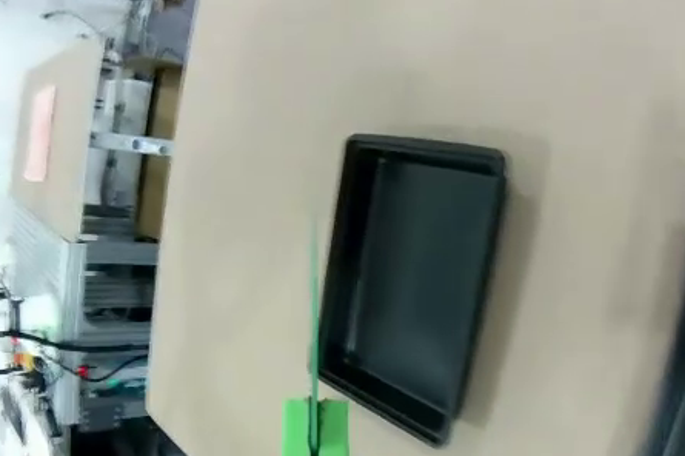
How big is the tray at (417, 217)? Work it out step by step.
Physical size ≈ 19.0 cm
Opposite edges: (385, 418), (429, 141)
Apparent size = √((429 − 385)² + (418 − 141)²) = 280 px
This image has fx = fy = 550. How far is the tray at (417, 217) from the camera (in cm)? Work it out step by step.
Distance = focal length × physical size / apparent size = 550 × 19.0 / 280 = 37.3 cm
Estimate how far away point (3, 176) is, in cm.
263.2
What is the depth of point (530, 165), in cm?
31.9
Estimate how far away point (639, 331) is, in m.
0.27
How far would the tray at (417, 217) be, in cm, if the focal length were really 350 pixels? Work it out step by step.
Distance = focal length × physical size / apparent size = 350 × 19.0 / 280 = 23.8 cm
